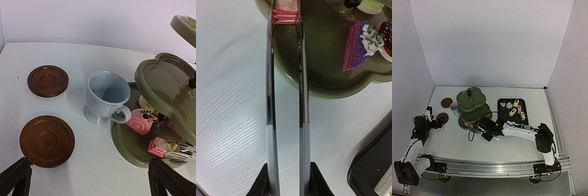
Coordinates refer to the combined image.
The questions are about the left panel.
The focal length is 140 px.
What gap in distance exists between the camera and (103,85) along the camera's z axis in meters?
0.30

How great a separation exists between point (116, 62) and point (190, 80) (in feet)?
0.97

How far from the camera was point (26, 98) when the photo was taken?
30.3cm

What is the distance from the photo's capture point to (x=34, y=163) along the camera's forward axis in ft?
0.70

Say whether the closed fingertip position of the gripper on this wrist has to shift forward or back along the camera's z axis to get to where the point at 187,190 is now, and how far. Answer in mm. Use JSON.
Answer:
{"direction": "back", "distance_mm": 43}

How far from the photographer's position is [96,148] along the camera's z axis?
276mm

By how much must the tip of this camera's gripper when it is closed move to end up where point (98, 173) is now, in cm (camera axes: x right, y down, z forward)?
(0.8, 9.5, 14.7)

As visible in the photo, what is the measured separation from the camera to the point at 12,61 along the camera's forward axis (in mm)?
366

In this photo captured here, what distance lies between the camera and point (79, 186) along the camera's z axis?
0.713ft

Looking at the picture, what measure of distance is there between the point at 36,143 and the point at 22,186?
178 millimetres

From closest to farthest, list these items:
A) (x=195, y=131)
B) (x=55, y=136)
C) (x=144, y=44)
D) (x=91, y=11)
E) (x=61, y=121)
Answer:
(x=195, y=131), (x=55, y=136), (x=61, y=121), (x=91, y=11), (x=144, y=44)

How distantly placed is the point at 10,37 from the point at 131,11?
47.5cm

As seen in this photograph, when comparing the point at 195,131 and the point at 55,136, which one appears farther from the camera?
the point at 55,136

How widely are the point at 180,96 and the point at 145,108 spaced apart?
0.387 ft

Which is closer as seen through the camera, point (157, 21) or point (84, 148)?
point (84, 148)

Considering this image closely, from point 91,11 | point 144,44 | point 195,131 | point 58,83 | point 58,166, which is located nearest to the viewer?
point 195,131

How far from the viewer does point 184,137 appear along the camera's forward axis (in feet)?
0.64

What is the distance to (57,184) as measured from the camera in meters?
0.21

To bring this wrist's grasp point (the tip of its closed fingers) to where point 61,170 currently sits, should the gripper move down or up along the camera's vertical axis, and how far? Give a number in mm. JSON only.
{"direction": "down", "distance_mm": 84}

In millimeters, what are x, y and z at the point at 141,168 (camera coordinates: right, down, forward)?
(96, 152, 267)

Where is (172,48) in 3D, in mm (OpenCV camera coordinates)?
(399, -260, 640)

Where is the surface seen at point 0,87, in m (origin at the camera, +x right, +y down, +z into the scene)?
(-0.253, -0.026, 0.299)

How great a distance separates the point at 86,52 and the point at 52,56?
0.13m

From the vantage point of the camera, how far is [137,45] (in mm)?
588

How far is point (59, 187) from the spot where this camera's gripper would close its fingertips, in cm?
16.9

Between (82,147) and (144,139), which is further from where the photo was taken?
(144,139)

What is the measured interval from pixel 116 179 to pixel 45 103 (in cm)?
22.9
